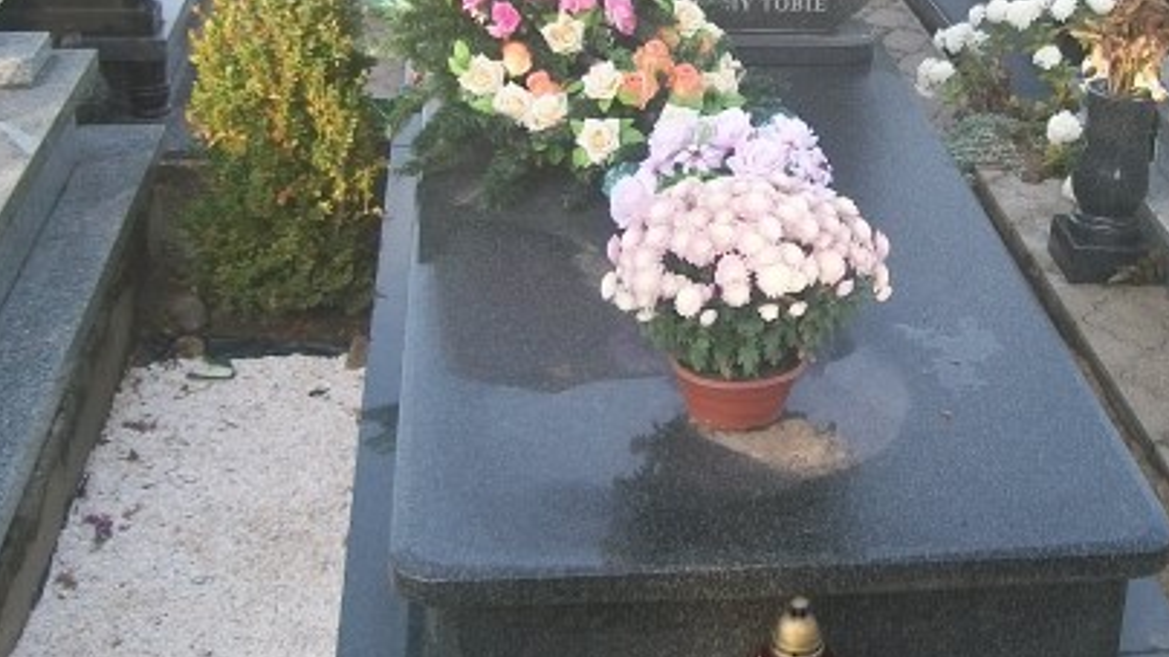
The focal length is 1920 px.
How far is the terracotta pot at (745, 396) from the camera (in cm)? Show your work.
Endpoints: (672, 370), (803, 371)
Physical span ≈ 16.7 cm
Apparent span = √((803 − 672)² + (371 − 370)²) = 131 px
Distance = focal length × physical span ÷ apparent span = 1920 × 16.7 ÷ 131 = 244.8 cm
